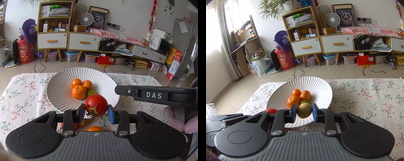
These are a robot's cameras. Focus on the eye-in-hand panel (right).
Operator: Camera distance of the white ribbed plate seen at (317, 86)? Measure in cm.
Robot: 31
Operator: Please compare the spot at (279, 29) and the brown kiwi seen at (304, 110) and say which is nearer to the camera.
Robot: brown kiwi seen at (304, 110)
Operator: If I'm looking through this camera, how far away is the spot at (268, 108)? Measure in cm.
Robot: 27
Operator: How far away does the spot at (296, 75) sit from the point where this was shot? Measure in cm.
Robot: 119
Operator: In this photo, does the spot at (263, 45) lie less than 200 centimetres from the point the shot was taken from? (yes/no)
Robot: Yes.
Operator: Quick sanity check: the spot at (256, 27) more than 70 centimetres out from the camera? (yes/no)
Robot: Yes.
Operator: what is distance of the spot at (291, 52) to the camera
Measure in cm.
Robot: 136
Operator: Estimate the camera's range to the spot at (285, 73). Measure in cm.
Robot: 135
